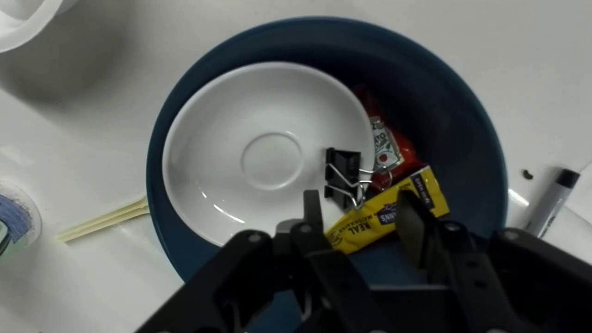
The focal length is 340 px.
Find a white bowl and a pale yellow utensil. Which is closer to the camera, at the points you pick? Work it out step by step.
White bowl: at (257, 125), depth ≈ 19.0 cm
Pale yellow utensil: at (136, 208), depth ≈ 26.0 cm
Depths: 19.0 < 26.0
Closer: white bowl
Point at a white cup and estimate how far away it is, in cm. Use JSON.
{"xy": [19, 33], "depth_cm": 17.8}
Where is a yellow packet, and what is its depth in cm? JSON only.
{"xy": [366, 223], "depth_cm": 20.6}
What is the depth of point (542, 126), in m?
0.20
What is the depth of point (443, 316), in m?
0.09
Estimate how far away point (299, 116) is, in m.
0.19
